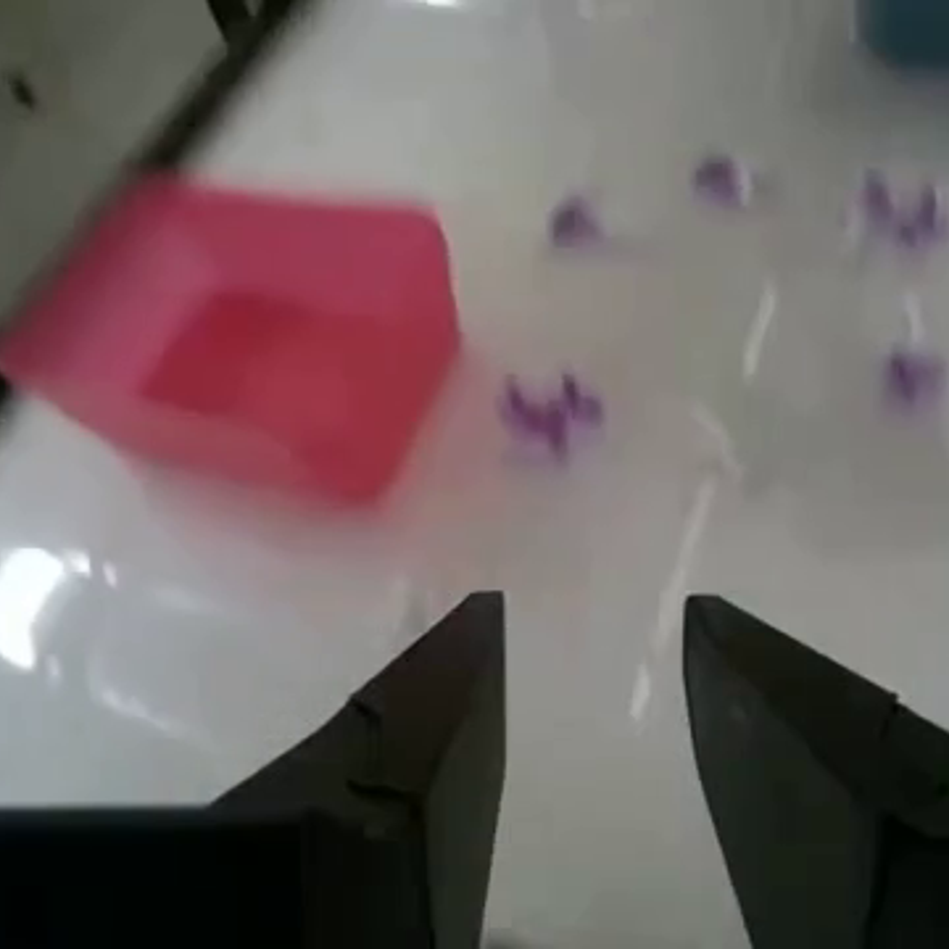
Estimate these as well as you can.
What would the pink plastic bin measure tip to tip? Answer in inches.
7.6 inches
